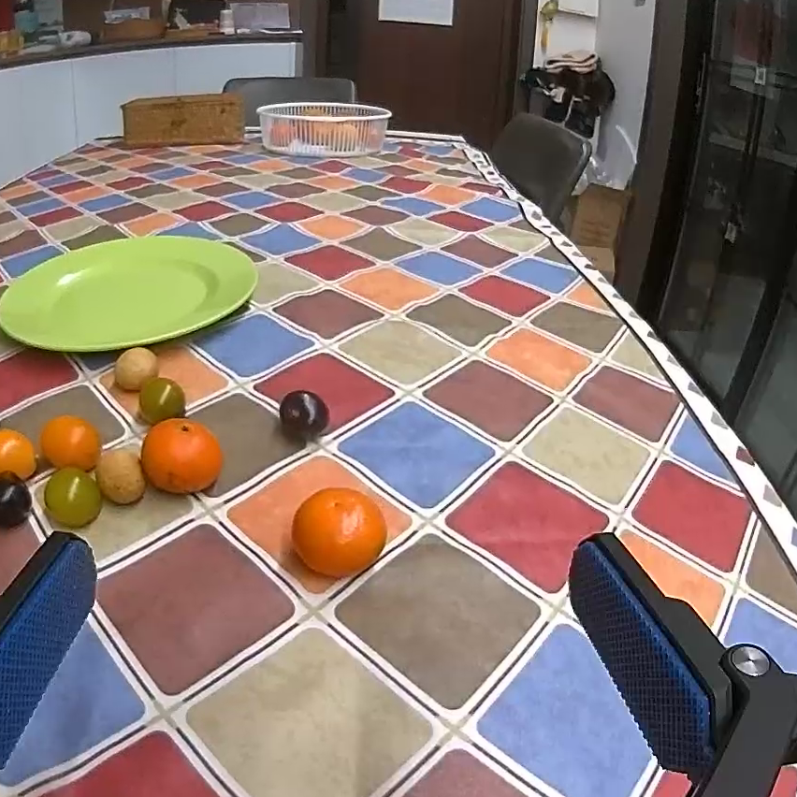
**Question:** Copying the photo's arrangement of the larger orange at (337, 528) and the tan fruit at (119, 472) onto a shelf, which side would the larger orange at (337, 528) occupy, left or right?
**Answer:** right

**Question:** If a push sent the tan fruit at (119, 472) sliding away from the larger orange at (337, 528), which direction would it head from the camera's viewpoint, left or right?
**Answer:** left

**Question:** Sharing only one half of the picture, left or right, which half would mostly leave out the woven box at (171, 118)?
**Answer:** right

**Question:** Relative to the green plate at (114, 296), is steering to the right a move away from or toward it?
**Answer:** away from

